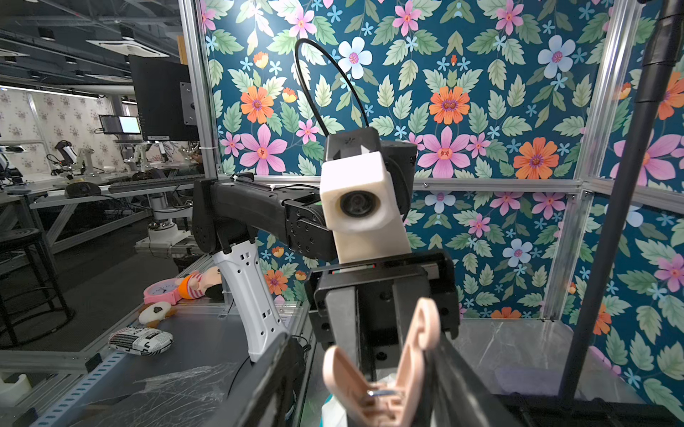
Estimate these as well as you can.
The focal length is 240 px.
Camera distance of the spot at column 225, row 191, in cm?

Approximately 35.8 centimeters.

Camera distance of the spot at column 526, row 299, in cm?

Around 76.0 centimeters.

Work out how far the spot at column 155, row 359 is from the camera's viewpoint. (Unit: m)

Maybe 0.598 meters.

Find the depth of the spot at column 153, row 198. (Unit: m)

Looks like 0.755 meters.

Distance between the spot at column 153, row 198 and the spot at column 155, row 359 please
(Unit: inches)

Around 17.1 inches.

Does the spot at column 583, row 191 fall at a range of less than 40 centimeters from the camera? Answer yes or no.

no

